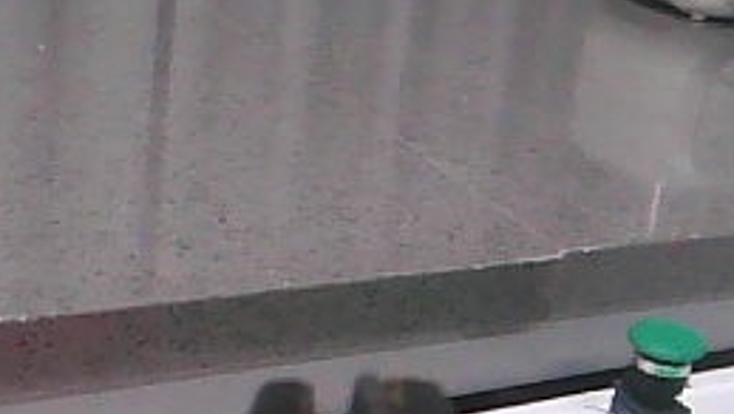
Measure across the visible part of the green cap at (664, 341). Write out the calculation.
Real span ~ 4.0 cm
Opposite edges: (630, 341), (704, 341)
Span in pixels = 704 - 630 = 74 px
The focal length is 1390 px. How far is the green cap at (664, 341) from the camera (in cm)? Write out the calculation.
Distance from the camera = focal length * real span / span in pixels = 1390 * 4.0 / 74 = 75.1 cm
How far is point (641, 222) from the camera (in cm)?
81.4
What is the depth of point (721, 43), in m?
1.285
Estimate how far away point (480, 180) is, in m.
0.852
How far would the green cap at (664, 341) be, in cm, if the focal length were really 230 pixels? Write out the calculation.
Distance from the camera = focal length * real span / span in pixels = 230 * 4.0 / 74 = 12.4 cm
